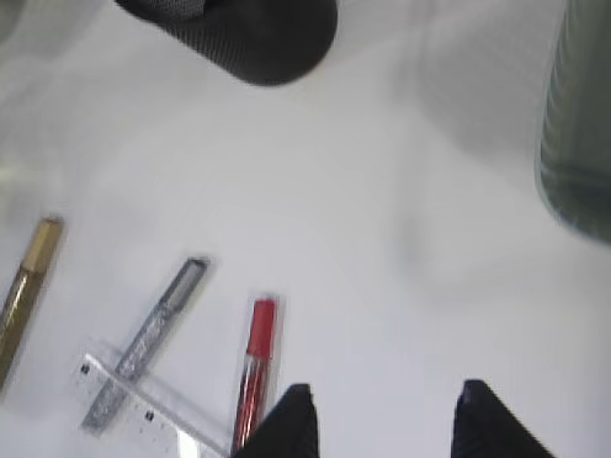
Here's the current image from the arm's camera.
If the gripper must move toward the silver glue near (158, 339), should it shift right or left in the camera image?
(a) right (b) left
b
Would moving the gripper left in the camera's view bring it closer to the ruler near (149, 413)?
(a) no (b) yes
b
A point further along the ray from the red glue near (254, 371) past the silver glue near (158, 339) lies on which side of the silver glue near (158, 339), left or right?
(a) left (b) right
a
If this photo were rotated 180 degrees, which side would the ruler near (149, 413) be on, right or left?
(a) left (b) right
b
